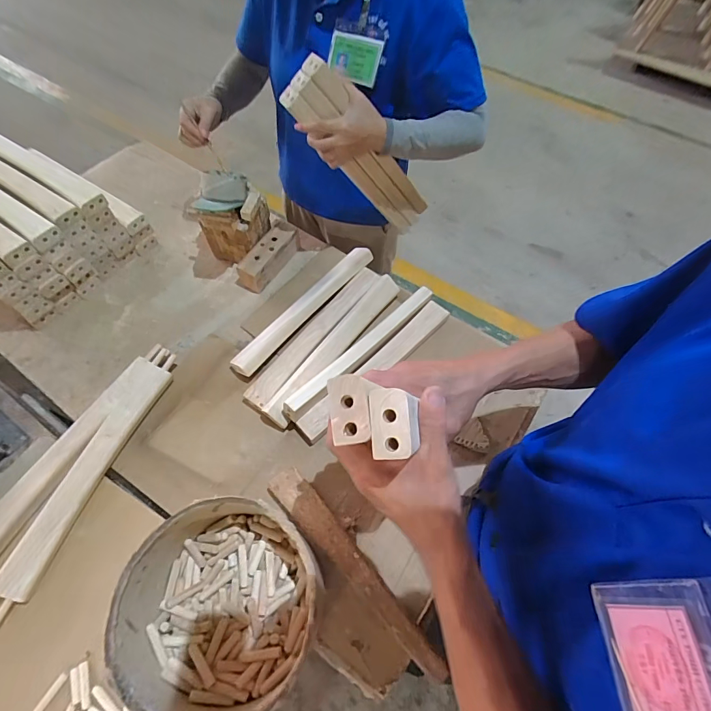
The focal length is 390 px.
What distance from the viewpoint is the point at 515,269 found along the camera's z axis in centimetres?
181.1

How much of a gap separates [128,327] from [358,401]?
2.180 feet

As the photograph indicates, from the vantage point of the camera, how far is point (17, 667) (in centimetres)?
50.7

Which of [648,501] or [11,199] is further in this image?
[11,199]

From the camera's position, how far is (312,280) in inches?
32.64

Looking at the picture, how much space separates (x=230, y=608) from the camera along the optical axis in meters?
0.484

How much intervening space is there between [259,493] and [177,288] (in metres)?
0.461

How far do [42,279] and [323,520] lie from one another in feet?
2.135

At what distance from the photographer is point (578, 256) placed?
1.878m

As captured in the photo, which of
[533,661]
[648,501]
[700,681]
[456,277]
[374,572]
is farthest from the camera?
[456,277]

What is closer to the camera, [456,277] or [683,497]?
[683,497]

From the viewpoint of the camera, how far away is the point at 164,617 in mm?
470

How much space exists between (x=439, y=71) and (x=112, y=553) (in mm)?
943

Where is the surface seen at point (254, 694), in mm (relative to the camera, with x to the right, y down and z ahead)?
(-112, 378, 435)

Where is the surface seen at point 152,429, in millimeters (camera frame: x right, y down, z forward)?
(-351, 128, 676)

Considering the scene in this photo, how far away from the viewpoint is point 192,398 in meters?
0.695

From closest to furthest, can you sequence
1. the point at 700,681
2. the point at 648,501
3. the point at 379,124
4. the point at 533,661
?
the point at 700,681 → the point at 648,501 → the point at 533,661 → the point at 379,124

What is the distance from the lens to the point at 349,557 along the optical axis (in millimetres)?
563

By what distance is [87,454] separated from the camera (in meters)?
0.600

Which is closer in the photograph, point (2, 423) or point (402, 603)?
point (402, 603)

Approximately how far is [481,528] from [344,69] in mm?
744

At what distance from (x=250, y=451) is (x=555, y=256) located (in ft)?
5.897

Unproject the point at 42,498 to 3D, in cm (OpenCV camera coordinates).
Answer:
(-45.5, 20.8, 56.7)
